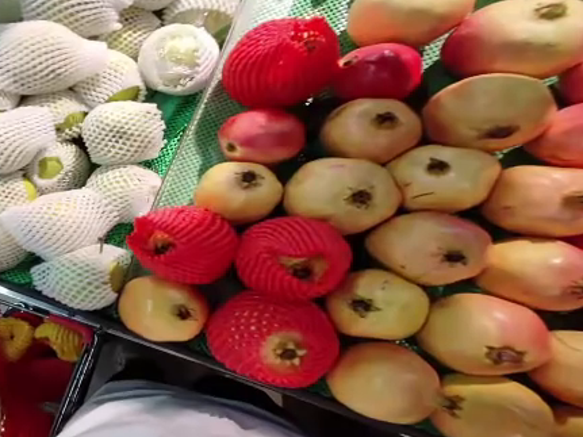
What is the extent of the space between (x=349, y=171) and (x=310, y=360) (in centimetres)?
21.3

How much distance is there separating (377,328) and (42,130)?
0.394 m

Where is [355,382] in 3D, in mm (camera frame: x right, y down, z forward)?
(47, 189, 436)

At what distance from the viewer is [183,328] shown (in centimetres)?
38.9

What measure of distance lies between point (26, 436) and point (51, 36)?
2.443 ft

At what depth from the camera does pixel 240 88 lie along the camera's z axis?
0.449 m

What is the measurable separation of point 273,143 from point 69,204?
0.215m

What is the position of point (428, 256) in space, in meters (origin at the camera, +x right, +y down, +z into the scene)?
(0.100, 0.042, 0.442)

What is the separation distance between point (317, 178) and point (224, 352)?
0.721 feet

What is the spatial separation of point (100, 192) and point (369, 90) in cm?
29.3

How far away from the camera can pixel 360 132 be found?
46.5 centimetres

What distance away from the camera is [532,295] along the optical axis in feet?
1.577

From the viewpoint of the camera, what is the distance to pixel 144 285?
399mm

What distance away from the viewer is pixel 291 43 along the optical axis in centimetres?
39.8

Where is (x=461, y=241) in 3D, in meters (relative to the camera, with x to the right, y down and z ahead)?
(0.121, 0.025, 0.442)

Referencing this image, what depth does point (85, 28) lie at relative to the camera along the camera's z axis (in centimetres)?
41.1

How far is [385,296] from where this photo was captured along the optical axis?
1.429 feet

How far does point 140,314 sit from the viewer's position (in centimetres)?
38.2
